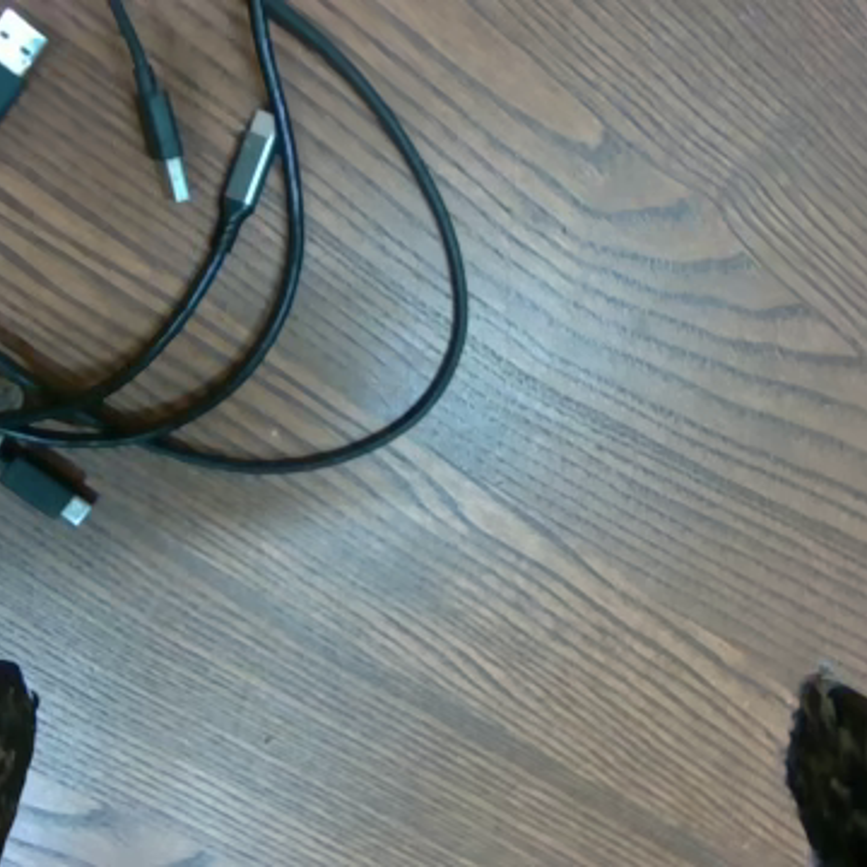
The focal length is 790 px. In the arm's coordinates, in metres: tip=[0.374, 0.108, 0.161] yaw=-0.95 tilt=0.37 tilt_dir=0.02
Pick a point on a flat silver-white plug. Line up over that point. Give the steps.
Flat silver-white plug: at (10, 44)
Going straight down, the gripper lands at: (309, 460)
Gap right in the image ≈ -0.082 m
Gap up in the image ≈ 0.120 m
Image right, in the arm's axes = (cos(yaw), sin(yaw)) = (cos(-0.95), sin(-0.95)) = (0.582, -0.813)
Image up, in the arm's axes = (-sin(yaw), cos(yaw)) = (0.813, 0.582)
Move = gap right × image right + gap up × image up = -0.082 × (0.582, -0.813) + 0.120 × (0.813, 0.582) = (0.050, 0.137) m
New position = tip + move = (0.374, 0.108) + (0.050, 0.137) = (0.424, 0.245) m
Distance to move = √(0.050² + 0.137²) = 0.146 m
Lined up before moving (within 0.02 m)? 0.146 ≥ 0.02, so no
